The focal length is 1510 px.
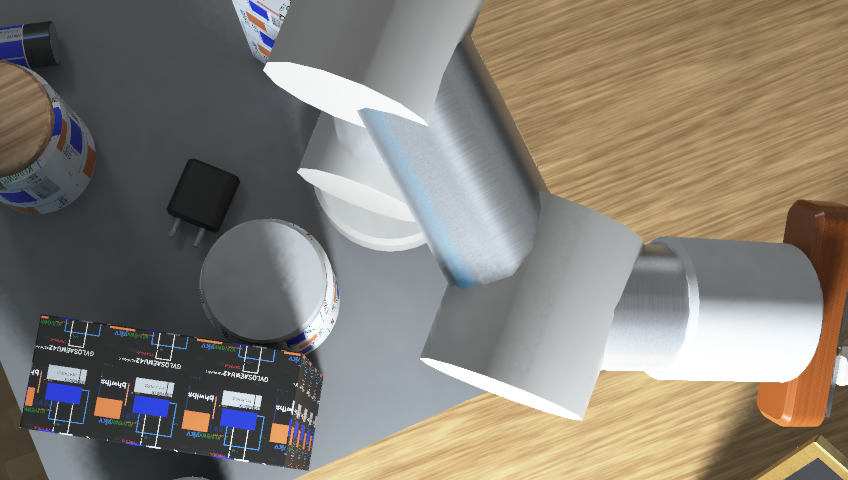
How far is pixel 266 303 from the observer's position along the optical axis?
3.188 feet

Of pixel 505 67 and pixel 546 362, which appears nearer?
pixel 546 362

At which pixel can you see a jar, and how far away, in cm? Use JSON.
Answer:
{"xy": [270, 287], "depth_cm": 97.3}

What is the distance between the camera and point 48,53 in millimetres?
1082

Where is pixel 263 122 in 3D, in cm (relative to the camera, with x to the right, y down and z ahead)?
(-11.8, -8.6, 110.4)

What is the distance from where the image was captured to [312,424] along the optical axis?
103.5cm

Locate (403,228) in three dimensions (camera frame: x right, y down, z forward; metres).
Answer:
(-0.014, -0.008, 1.056)

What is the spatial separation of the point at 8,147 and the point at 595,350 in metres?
0.439

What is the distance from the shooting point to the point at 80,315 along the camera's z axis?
3.545 feet

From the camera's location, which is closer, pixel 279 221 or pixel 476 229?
pixel 476 229

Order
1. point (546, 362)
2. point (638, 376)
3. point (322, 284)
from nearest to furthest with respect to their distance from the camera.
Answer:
point (546, 362)
point (322, 284)
point (638, 376)

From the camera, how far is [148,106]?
1106mm

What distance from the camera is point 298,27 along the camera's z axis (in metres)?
0.683

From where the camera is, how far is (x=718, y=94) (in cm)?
110.9

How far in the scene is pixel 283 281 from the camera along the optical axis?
974mm

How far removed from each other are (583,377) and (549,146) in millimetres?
405

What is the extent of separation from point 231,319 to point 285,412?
0.391ft

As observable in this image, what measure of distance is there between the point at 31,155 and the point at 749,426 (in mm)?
528
